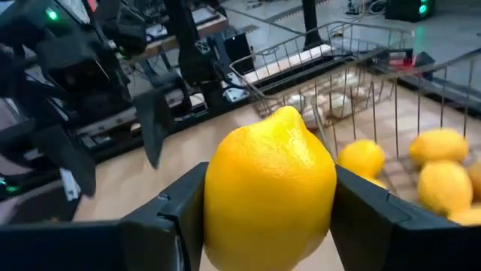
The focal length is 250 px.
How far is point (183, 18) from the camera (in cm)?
49.4
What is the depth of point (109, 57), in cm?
23.6
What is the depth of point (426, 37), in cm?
268.2
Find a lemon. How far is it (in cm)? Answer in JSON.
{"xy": [271, 173], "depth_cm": 7.5}
